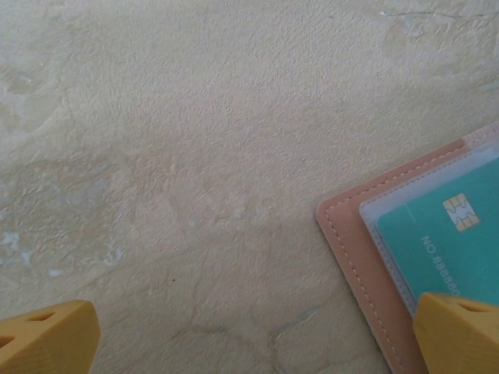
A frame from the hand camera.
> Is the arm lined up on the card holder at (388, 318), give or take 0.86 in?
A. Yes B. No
B.
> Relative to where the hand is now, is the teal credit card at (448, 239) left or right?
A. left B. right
B.
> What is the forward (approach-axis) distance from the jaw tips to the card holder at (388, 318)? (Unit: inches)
0.3 in
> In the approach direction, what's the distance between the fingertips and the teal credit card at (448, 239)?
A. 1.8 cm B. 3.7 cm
A.
